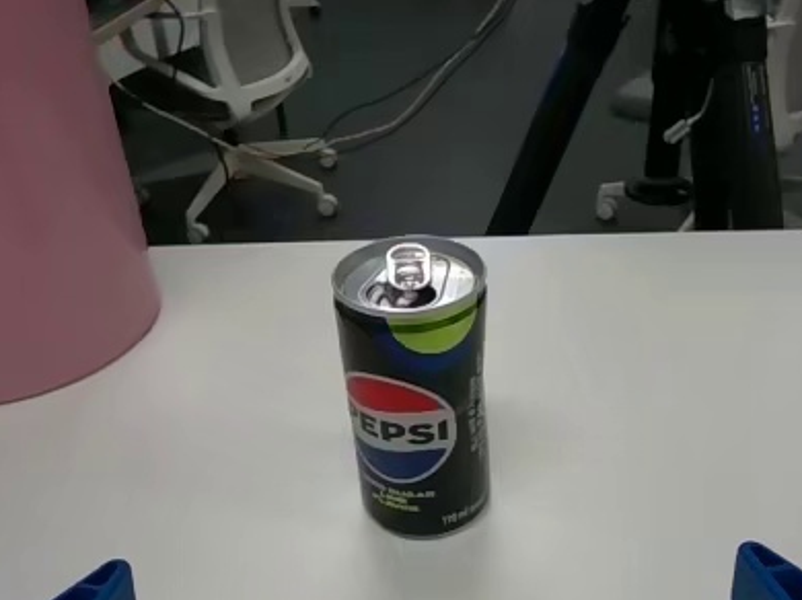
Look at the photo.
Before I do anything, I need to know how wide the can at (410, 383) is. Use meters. 0.048 meters
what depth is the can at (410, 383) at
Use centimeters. 26.6 centimeters
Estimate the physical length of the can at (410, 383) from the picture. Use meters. 0.113 meters
